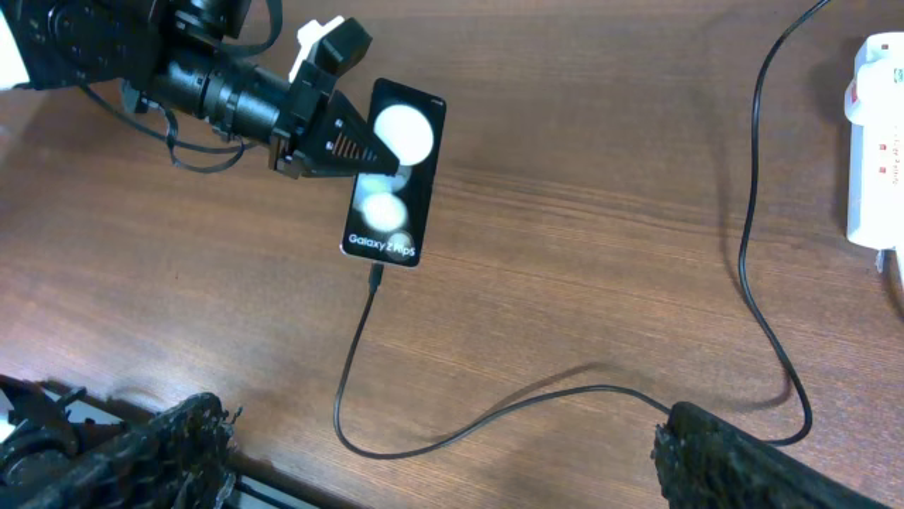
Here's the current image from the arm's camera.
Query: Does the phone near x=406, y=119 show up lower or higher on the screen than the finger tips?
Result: The phone near x=406, y=119 is higher in the image.
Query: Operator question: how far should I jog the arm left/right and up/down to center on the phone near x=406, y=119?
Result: Move the gripper 4.0cm left and 0.9cm up.
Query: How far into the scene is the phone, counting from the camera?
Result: I'd say 41.6cm.
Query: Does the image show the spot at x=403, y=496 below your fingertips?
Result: Yes.
